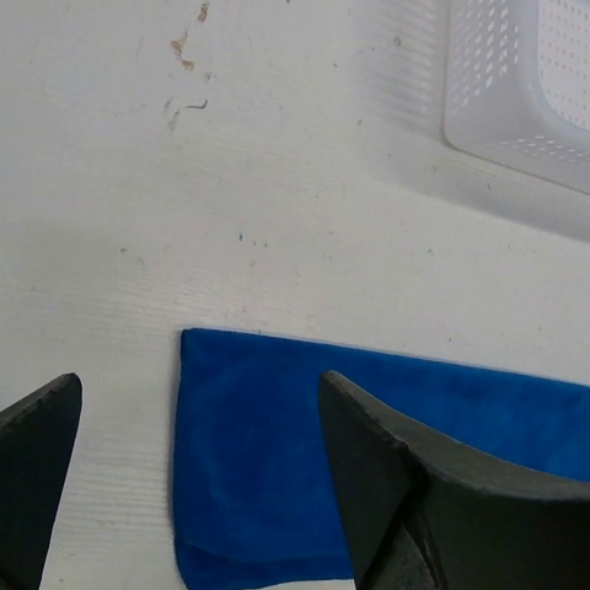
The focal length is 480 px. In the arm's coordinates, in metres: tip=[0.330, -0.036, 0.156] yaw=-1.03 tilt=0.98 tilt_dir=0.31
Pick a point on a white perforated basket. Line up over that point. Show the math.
White perforated basket: at (529, 92)
Spot straight below the gripper: (130, 362)
Offset right in the picture ≈ 0.214 m
Offset up in the picture ≈ 0.158 m
Picture right, in the arm's axes = (cos(yaw), sin(yaw)) = (cos(-1.03), sin(-1.03)) = (0.515, -0.857)
Picture up, in the arm's axes = (-sin(yaw), cos(yaw)) = (0.857, 0.515)
Move = offset right × picture right + offset up × picture up = 0.214 × (0.515, -0.857) + 0.158 × (0.857, 0.515) = (0.246, -0.102) m
Target = tip + move = (0.330, -0.036) + (0.246, -0.102) = (0.576, -0.138) m
Length of the move = √(0.246² + (-0.102)²) = 0.266 m
Lined up before the move (within 0.02 m)? 0.266 ≥ 0.02, so no
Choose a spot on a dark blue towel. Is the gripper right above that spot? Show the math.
Dark blue towel: at (256, 516)
Spot straight below the gripper: (130, 362)
Offset right in the picture ≈ 0.079 m
Offset up in the picture ≈ -0.096 m
Picture right, in the arm's axes = (cos(yaw), sin(yaw)) = (cos(-1.03), sin(-1.03)) = (0.515, -0.857)
Picture up, in the arm's axes = (-sin(yaw), cos(yaw)) = (0.857, 0.515)
Move = offset right × picture right + offset up × picture up = 0.079 × (0.515, -0.857) + (-0.096) × (0.857, 0.515) = (-0.042, -0.117) m
Target = tip + move = (0.330, -0.036) + (-0.042, -0.117) = (0.288, -0.153) m
Length of the move = √((-0.042)² + (-0.117)²) = 0.124 m
Lined up (within 0.02 m)? 0.124 ≥ 0.02, so no
